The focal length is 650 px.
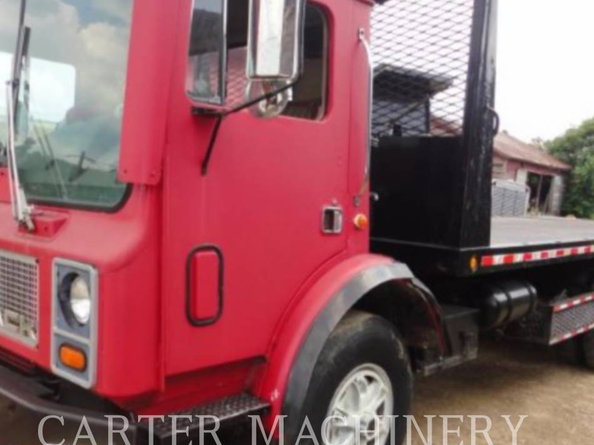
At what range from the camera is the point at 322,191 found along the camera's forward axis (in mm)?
2815

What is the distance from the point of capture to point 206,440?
238cm

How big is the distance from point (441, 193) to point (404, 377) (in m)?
1.04

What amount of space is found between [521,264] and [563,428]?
1136mm

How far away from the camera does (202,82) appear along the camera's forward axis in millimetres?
2335

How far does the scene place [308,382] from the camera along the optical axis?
2.58 metres

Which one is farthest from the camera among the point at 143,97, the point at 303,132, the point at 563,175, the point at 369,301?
the point at 563,175

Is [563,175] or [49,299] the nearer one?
[49,299]

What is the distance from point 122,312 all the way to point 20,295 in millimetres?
550

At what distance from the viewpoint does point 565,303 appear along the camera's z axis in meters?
4.69

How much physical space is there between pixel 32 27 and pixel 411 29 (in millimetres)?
2099

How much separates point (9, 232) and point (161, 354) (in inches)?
31.6

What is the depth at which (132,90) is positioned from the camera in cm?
216

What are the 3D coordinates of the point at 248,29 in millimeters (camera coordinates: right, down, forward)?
(-153, -608, 2076)

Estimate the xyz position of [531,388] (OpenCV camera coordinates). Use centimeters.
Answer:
(182, 129, 507)

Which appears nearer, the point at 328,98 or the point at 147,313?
the point at 147,313

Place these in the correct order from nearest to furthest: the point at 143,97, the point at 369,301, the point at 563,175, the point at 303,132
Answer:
the point at 143,97 → the point at 303,132 → the point at 369,301 → the point at 563,175

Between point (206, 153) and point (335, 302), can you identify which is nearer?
point (206, 153)

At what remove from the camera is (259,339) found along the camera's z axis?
259cm

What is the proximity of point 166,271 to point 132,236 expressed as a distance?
0.17m

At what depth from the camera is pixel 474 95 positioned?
11.4 ft

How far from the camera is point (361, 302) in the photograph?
3223 mm

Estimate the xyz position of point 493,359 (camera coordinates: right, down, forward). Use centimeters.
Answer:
(177, 124, 590)
